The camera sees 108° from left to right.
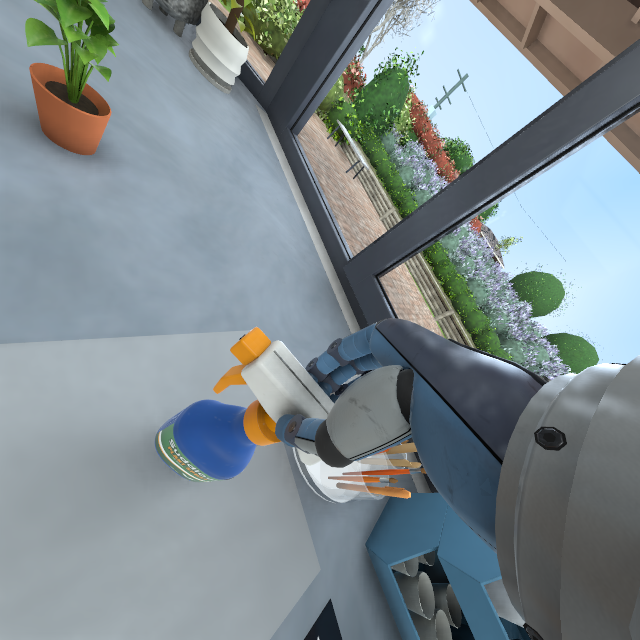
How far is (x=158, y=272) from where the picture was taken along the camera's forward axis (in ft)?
1.24

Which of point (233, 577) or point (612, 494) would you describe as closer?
point (612, 494)

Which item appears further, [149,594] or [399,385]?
[149,594]

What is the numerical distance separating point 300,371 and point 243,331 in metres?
0.33

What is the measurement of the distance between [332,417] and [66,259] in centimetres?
41.3

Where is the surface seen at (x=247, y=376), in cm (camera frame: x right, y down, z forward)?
(-4.1, 3.2, 13.1)

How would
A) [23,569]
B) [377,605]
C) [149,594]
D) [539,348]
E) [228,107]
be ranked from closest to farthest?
[23,569] < [149,594] < [377,605] < [228,107] < [539,348]

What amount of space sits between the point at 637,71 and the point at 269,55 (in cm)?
819.8

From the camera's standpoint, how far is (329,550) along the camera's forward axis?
0.37 m

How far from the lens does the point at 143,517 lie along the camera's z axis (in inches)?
9.69

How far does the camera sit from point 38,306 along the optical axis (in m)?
0.26

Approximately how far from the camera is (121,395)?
0.910 ft

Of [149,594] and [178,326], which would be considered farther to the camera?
[178,326]

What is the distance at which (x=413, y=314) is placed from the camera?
4.58 m

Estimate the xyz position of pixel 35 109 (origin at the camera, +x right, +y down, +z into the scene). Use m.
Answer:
(-0.439, -0.325, 0.355)

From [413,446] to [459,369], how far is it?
1.574 ft

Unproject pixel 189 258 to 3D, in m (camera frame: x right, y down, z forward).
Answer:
(-0.245, -0.115, 0.432)

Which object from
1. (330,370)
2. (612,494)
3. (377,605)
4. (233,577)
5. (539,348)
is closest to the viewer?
(612,494)

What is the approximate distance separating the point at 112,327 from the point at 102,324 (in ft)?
0.03

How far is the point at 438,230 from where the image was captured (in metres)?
0.60

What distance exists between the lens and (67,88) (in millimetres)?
319

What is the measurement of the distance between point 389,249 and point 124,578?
76.4 cm

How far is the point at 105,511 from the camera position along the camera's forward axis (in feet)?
0.76
